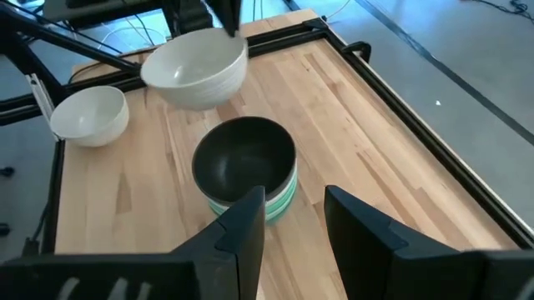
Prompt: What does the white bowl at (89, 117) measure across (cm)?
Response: 15.6 centimetres.

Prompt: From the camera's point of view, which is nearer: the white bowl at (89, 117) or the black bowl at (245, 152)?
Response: The black bowl.

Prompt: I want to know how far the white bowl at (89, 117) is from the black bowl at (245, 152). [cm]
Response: 41.6 centimetres.

